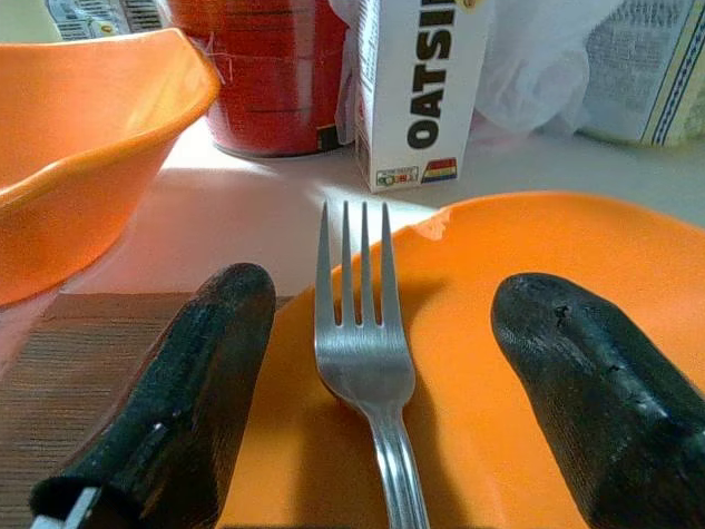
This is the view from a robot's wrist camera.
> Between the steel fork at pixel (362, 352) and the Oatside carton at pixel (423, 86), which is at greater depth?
the Oatside carton
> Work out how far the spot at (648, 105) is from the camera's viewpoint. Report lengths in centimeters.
22.2 cm
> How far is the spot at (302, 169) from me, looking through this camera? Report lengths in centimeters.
23.2 cm
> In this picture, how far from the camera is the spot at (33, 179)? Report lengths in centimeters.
9.3 cm
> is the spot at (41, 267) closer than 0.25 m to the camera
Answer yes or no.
yes
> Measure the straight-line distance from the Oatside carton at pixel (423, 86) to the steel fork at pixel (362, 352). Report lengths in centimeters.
11.9 cm
